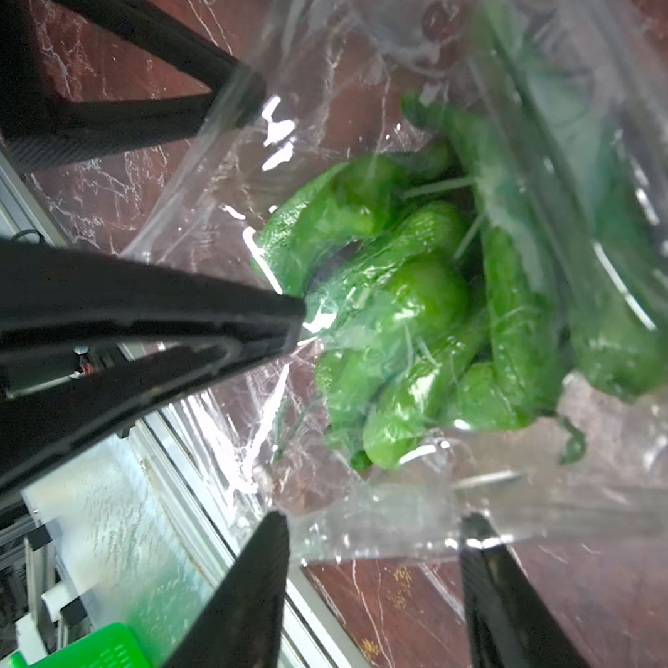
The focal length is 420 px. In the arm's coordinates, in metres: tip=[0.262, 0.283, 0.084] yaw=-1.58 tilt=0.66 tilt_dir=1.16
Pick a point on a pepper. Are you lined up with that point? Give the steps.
Pepper: at (411, 402)
Going straight down, the gripper lands at: (493, 401)
Offset right in the picture ≈ -0.009 m
Offset up in the picture ≈ 0.015 m
Picture right, in the arm's axes = (cos(yaw), sin(yaw)) = (cos(-1.58), sin(-1.58)) = (-0.009, -1.000)
Picture up, in the arm's axes = (-sin(yaw), cos(yaw)) = (1.000, -0.009)
Move = offset right * picture right + offset up * picture up = -0.009 * (-0.009, -1.000) + 0.015 * (1.000, -0.009) = (0.015, 0.009) m
New position = tip + move = (0.262, 0.283) + (0.015, 0.009) = (0.277, 0.292) m
Distance to move = sqrt(0.015^2 + 0.009^2) = 0.017 m
Lined up (within 0.02 m)? 0.017 < 0.02, so yes
